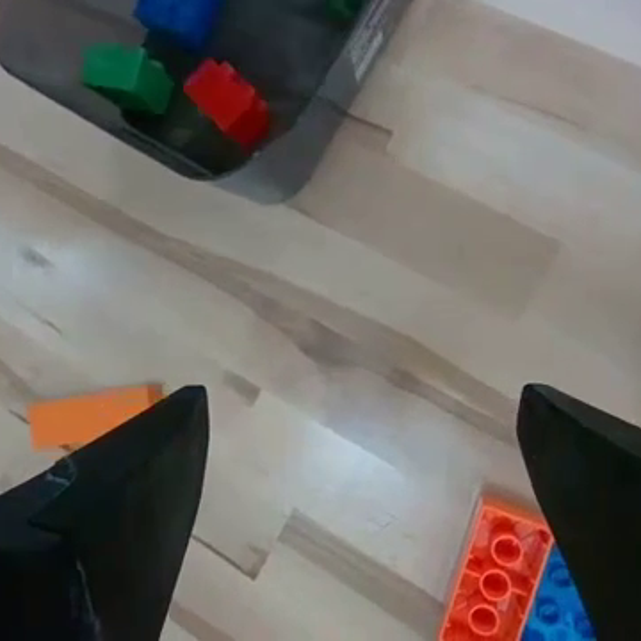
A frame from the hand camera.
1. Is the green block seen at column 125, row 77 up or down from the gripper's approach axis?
Up
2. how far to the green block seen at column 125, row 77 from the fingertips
24.2 cm
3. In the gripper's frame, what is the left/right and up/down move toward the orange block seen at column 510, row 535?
Right: 6.9 cm and down: 11.9 cm
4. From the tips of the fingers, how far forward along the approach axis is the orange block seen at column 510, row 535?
10.4 cm
